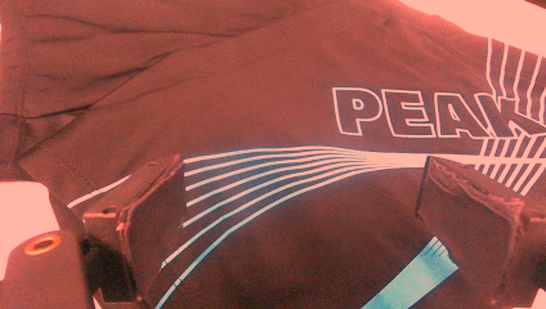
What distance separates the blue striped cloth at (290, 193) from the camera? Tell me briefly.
Close to 14.0 cm.
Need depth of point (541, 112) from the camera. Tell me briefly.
It's about 19.8 cm away.
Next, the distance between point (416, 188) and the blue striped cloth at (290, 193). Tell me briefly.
That's roughly 7.0 cm.
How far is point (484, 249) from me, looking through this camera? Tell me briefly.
It's 6.8 cm away.
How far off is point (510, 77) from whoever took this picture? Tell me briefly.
The depth is 21.8 cm.
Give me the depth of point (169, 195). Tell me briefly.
The depth is 8.2 cm.
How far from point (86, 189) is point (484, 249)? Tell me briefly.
About 14.7 cm, straight-line.
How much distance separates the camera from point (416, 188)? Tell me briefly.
Depth: 15.2 cm.
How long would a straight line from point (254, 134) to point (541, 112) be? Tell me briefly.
20.6 cm
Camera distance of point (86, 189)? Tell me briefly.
Somewhere near 12.5 cm.
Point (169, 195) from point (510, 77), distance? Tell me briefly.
26.6 cm
